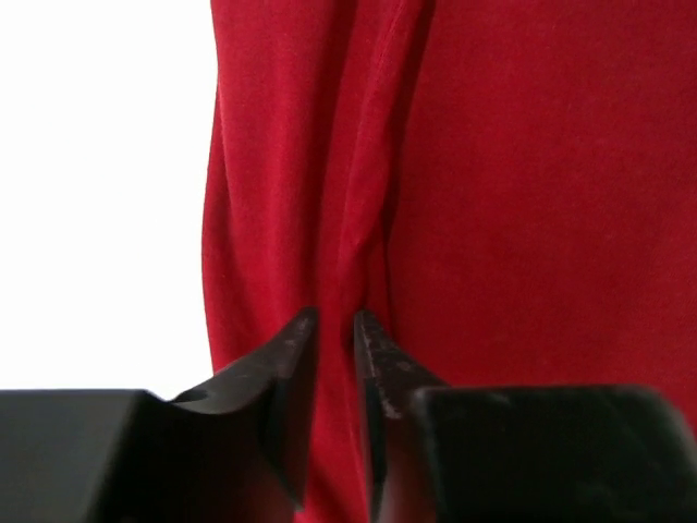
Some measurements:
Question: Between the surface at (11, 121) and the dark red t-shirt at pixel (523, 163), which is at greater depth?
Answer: The surface at (11, 121)

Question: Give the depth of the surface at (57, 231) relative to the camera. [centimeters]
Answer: About 22.2 cm

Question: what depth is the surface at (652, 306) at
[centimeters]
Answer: About 12.3 cm

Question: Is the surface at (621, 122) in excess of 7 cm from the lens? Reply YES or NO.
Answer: YES

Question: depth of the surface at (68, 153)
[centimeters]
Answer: About 20.5 cm

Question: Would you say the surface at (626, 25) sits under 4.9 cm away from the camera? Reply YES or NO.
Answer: NO

